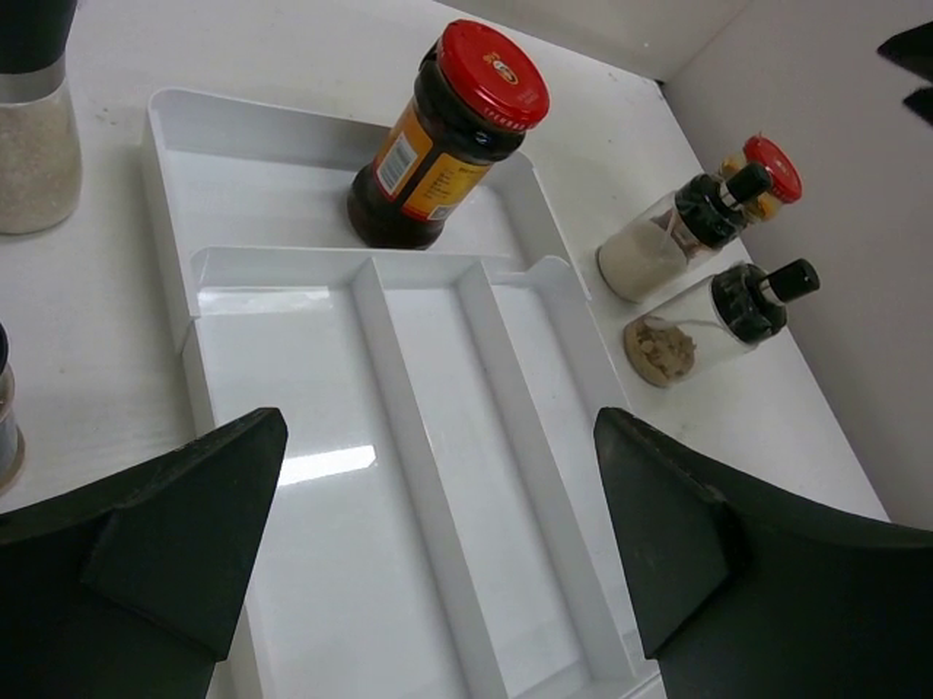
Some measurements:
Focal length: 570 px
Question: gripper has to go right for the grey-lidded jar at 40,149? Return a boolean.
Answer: False

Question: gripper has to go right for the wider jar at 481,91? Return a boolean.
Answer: True

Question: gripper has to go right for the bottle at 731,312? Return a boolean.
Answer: True

